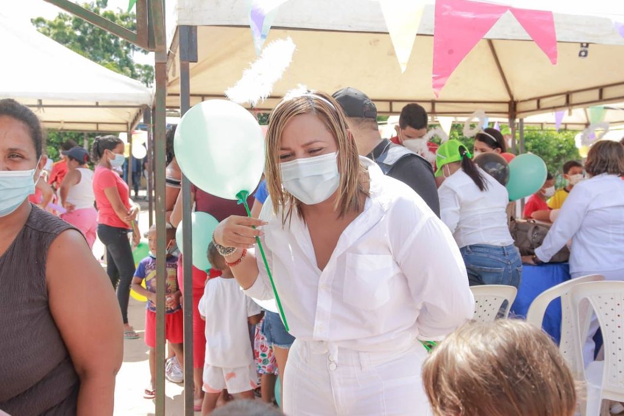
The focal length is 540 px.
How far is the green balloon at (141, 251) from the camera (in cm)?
605.1
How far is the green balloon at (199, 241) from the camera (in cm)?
313.3
